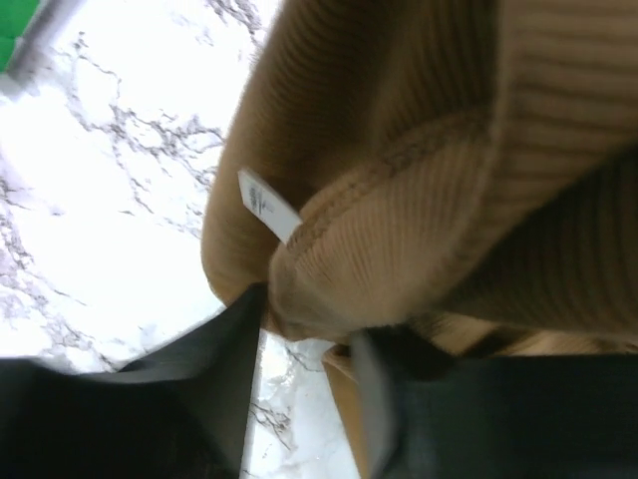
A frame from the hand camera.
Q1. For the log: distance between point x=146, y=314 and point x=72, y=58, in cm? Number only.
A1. 19.6

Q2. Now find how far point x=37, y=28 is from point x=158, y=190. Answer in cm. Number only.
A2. 16.8

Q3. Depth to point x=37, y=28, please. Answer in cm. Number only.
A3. 29.0

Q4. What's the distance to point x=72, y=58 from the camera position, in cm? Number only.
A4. 28.1

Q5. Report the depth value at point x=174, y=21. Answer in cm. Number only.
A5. 27.3

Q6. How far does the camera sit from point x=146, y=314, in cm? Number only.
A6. 24.3

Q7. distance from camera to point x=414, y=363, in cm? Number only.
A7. 7.5

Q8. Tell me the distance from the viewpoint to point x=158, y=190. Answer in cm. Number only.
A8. 25.5

